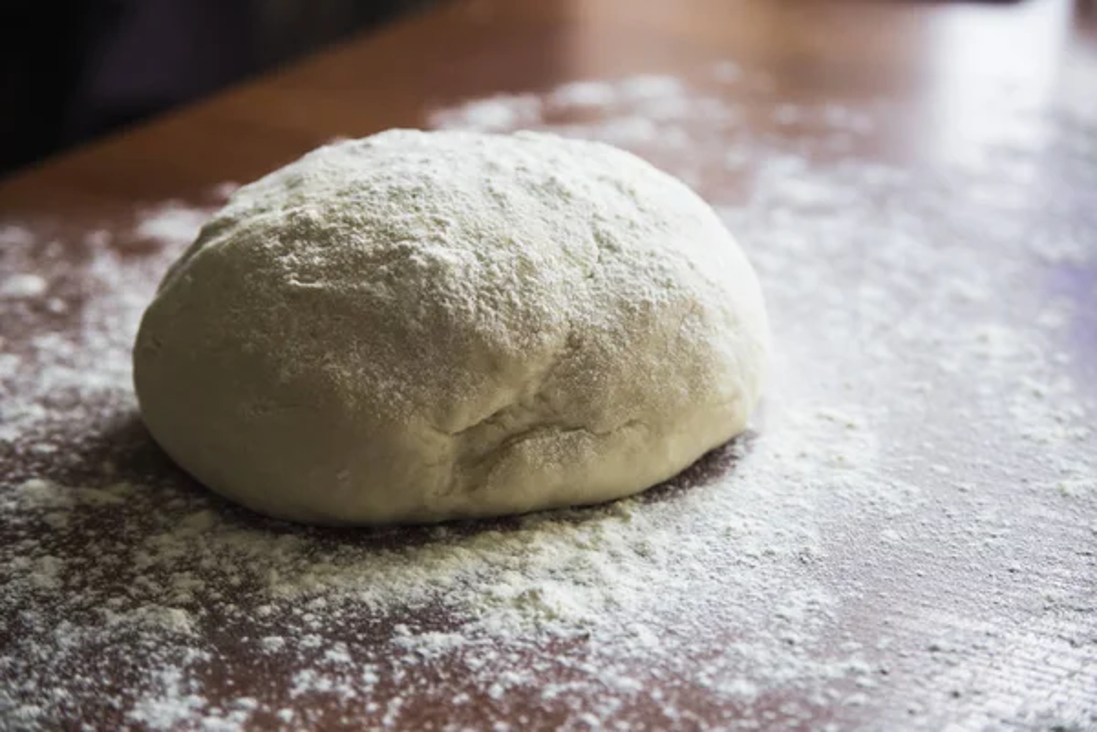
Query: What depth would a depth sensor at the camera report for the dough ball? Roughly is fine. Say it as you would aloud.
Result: Fifty-eight centimetres
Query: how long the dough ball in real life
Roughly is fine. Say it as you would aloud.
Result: Nineteen centimetres
